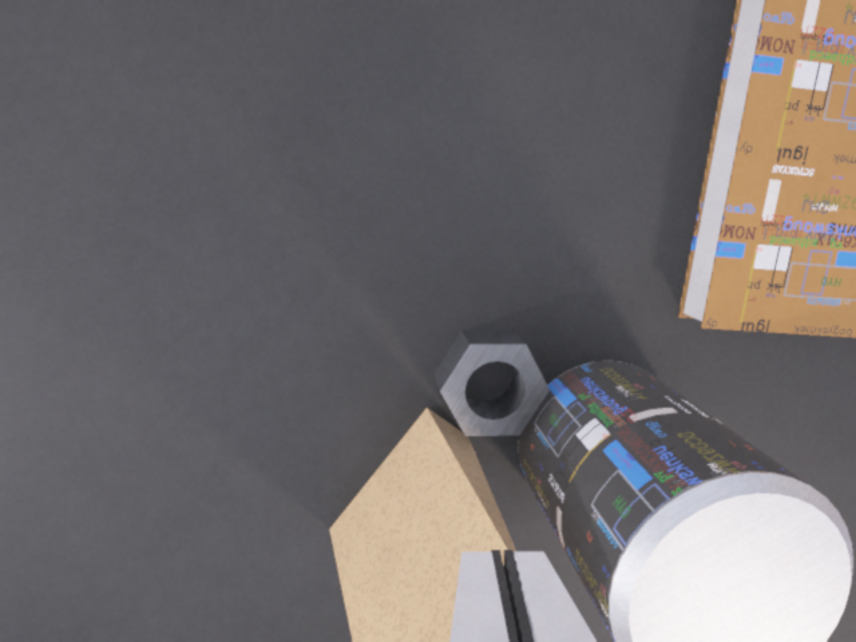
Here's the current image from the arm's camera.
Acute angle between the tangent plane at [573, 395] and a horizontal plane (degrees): 90°
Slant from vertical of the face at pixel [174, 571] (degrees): 90°
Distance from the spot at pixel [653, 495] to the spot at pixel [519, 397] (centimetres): 8.6 cm
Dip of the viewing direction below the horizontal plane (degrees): 74°
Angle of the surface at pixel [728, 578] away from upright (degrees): 90°
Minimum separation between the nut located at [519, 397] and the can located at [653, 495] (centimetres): 0.4 cm
